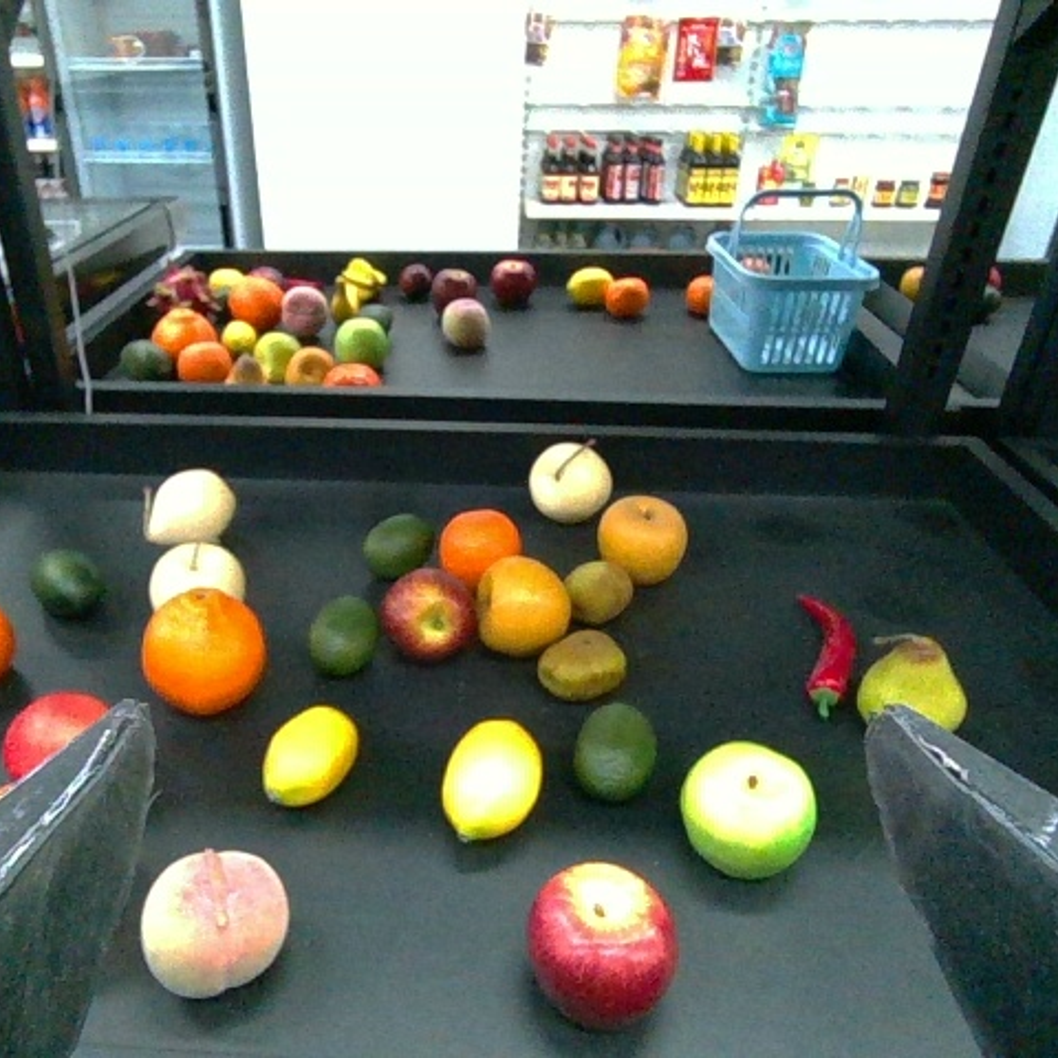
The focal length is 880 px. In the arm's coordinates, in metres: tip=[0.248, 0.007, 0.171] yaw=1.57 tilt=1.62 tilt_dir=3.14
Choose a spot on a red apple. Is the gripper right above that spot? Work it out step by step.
Red apple: pixel (602, 946)
Going straight down, the gripper lands: below the image
Error right in the image ≈ 0.072 m
Error up in the image ≈ 0.238 m
Image right, in the arm's axes = (cos(yaw), sin(yaw)) = (cos(1.57), sin(1.57)) = (0.001, 1.000)
Image up, in the arm's axes = (-sin(yaw), cos(yaw)) = (-1.000, 0.001)
Move = error right × image right + error up × image up = 0.072 × (0.001, 1.000) + 0.238 × (-1.000, 0.001) = (-0.238, 0.072) m
Target = tip + move = (0.248, 0.007) + (-0.238, 0.072) = (0.010, 0.079) m
Length of the move = √((-0.238)² + 0.072²) = 0.249 m
Lined up (within 0.02 m)? 0.249 ≥ 0.02, so no
